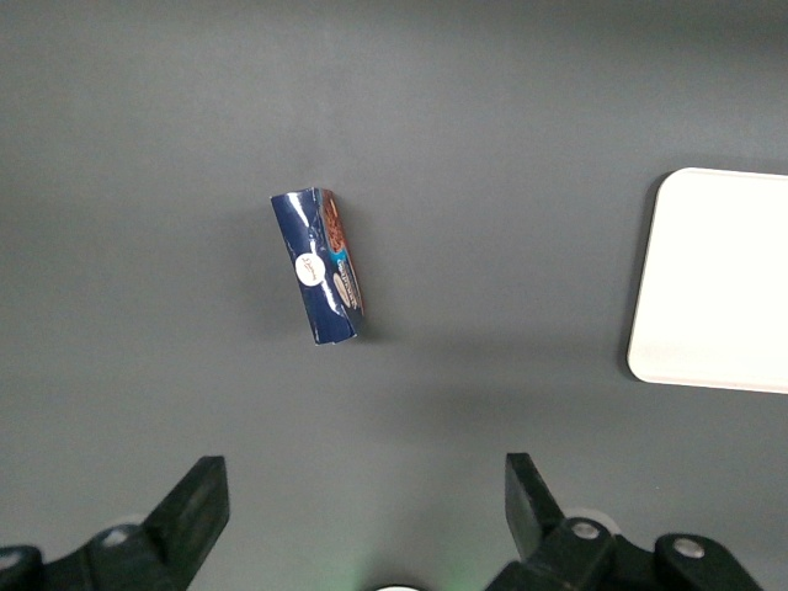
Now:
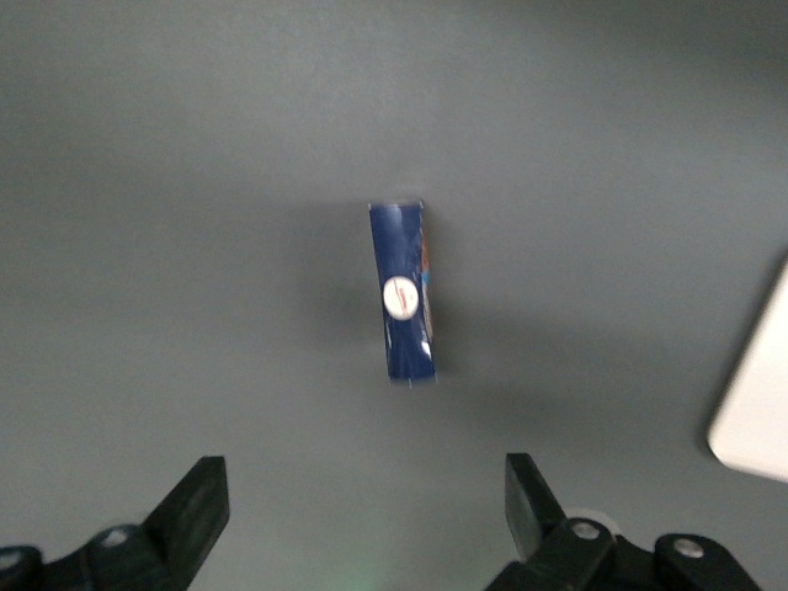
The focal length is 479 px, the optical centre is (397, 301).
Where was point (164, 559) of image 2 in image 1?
on the gripper
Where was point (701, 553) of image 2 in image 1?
on the gripper
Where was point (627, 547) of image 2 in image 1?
on the gripper
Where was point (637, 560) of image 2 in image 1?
on the gripper
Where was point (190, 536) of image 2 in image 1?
on the gripper
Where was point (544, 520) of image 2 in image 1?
on the gripper
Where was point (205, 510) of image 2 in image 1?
on the gripper
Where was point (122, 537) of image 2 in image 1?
on the gripper
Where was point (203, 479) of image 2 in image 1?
on the gripper
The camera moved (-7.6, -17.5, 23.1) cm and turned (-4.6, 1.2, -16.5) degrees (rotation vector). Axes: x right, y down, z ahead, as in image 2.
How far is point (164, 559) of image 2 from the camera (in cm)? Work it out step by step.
Same point in image 1: it moves with the camera, so can't triangulate
Depth ≈ 11.2 cm
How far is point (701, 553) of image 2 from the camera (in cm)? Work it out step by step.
Same point in image 1: it moves with the camera, so can't triangulate
Depth ≈ 9.3 cm
